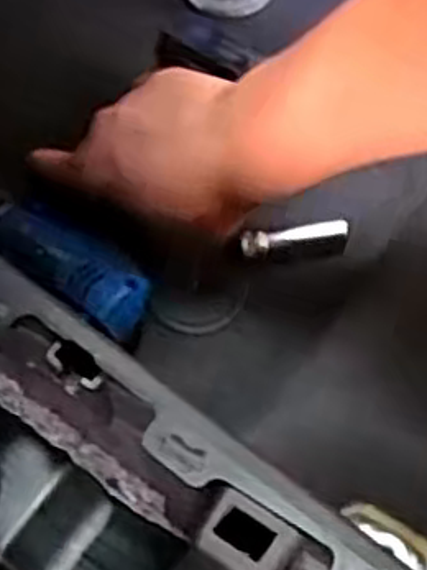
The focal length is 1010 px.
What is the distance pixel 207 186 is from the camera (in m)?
0.517

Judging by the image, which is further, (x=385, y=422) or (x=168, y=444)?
(x=385, y=422)

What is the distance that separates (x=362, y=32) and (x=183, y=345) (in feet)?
0.764

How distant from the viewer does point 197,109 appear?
1.737ft

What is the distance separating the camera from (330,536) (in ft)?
0.931

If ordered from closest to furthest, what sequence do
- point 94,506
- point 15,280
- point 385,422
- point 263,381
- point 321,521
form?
1. point 321,521
2. point 15,280
3. point 94,506
4. point 385,422
5. point 263,381

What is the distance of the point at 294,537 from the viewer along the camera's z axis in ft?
0.918

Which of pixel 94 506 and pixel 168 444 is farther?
pixel 94 506

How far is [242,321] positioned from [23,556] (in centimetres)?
25.2

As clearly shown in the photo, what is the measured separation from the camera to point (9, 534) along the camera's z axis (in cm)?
36.5

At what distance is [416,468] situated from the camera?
1.650 ft

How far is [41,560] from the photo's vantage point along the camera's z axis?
36.5cm

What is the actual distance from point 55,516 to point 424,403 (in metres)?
0.223

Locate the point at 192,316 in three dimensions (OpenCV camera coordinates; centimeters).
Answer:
(-1.2, 1.8, 59.5)

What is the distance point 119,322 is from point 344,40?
0.201 meters

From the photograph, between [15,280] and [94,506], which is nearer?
[15,280]

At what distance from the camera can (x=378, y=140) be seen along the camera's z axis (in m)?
0.445

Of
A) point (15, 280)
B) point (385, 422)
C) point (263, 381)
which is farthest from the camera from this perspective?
point (263, 381)

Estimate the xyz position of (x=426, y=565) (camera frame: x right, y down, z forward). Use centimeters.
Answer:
(9.7, 12.9, 47.7)

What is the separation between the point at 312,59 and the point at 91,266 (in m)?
0.181

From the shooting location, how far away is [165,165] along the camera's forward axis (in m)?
0.528

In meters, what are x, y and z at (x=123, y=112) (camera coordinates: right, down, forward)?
(-0.049, -0.095, 0.553)
